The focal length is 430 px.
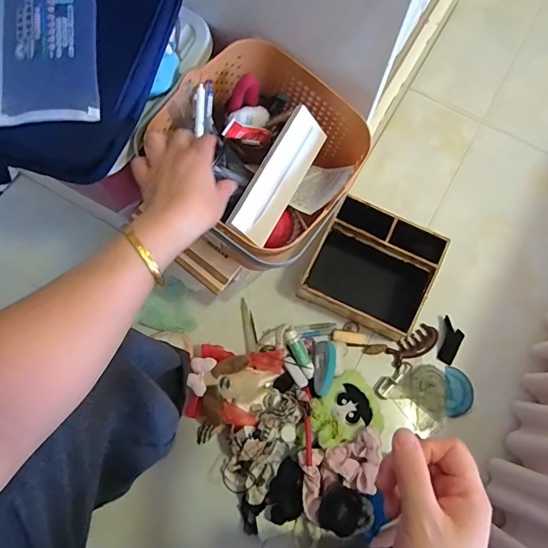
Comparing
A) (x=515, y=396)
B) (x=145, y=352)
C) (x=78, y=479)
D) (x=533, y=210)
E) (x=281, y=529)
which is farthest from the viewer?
(x=533, y=210)

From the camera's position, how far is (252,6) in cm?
55.3

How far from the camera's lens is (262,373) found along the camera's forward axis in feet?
2.617

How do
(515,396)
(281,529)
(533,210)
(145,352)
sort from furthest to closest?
(533,210) > (515,396) > (281,529) > (145,352)

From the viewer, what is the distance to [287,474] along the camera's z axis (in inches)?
29.16

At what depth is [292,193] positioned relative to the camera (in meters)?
0.579

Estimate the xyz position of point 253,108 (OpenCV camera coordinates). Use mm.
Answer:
(-28, -223, 594)

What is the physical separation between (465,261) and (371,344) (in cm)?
27.4

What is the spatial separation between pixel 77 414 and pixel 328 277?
1.951 ft

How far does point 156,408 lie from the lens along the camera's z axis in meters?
0.470

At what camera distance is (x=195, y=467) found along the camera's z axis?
78.2cm

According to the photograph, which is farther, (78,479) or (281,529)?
(281,529)

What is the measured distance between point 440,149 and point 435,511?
857 millimetres

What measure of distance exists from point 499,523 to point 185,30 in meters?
0.898

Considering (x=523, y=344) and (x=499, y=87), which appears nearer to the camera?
(x=523, y=344)

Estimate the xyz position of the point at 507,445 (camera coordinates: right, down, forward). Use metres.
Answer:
(0.415, 0.306, 0.764)

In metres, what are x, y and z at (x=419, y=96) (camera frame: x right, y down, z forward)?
(0.334, -0.407, 1.010)

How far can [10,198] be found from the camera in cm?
93.9

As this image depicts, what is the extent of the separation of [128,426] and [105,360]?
164mm

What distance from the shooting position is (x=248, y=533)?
0.726m

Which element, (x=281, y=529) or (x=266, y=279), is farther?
(x=266, y=279)

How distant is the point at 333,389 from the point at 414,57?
2.146 feet

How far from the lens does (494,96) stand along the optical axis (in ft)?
3.334
